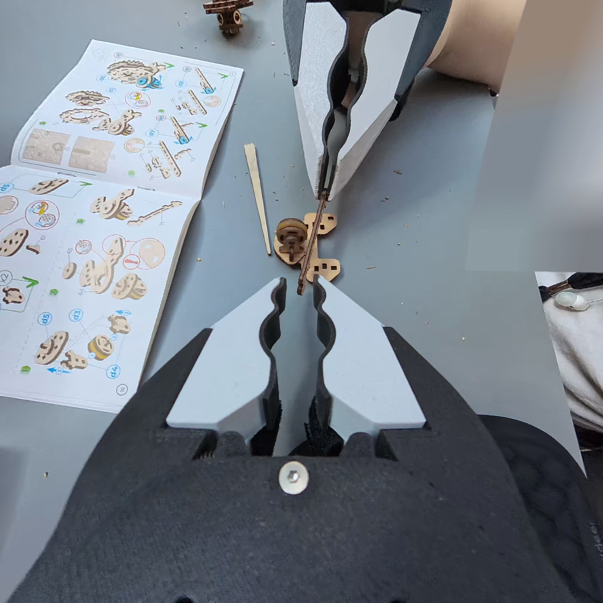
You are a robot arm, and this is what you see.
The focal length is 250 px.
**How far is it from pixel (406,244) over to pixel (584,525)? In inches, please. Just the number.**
7.4

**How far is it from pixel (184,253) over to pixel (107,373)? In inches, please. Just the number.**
3.5

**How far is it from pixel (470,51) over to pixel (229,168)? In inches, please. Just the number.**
10.0

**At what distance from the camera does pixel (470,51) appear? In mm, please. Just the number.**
238

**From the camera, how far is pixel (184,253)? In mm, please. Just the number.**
182

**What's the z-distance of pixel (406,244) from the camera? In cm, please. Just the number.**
20.0

